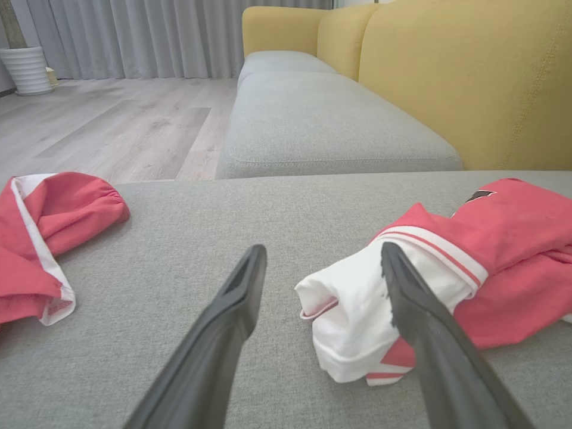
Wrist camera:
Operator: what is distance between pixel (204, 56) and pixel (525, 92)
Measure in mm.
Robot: 3546 millimeters
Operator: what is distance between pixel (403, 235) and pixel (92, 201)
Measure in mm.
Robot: 338 millimeters
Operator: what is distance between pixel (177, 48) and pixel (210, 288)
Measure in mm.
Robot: 3788 millimeters
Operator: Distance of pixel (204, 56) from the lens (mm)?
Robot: 3420 millimeters
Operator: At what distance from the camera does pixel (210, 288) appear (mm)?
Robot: 249 millimeters
